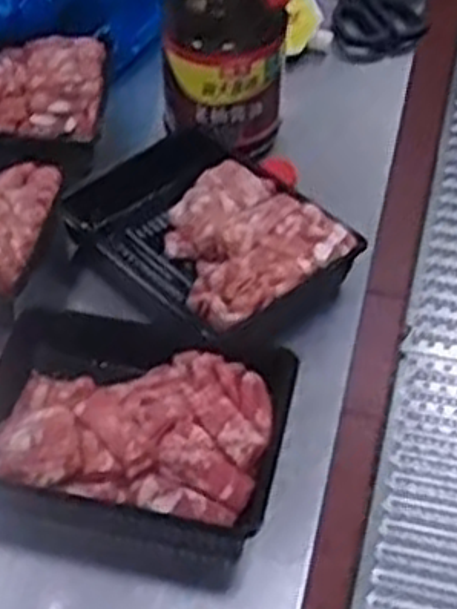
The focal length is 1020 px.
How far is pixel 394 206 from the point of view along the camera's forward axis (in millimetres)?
1978

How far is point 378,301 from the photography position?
1.912 m

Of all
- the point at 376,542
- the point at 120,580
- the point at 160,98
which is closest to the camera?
the point at 120,580

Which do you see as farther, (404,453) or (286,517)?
(404,453)

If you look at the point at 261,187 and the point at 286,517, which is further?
the point at 261,187

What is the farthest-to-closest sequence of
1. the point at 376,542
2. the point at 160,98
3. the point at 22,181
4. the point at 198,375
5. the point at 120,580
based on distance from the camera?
the point at 376,542
the point at 160,98
the point at 22,181
the point at 198,375
the point at 120,580

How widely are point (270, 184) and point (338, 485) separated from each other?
0.837 metres

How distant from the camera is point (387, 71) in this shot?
1085 mm

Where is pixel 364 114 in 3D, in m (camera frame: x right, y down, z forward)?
(0.135, -0.190, 1.086)

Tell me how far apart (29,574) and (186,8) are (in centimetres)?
49.0

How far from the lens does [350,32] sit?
44.24 inches

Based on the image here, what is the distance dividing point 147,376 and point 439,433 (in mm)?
1035

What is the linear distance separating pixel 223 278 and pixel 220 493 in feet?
0.647

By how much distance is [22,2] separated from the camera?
99.9 centimetres

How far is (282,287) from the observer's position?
2.666 feet

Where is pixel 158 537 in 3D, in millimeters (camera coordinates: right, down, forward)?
(-47, 159, 687)

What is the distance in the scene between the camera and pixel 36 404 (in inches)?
29.68

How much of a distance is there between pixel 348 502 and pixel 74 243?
34.02 inches

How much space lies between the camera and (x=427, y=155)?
213.7cm

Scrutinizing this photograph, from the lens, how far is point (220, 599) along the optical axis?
2.247 feet

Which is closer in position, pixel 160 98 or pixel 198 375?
pixel 198 375

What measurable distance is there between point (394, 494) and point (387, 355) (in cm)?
27.9

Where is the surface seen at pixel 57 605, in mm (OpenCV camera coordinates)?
(-114, 202, 664)
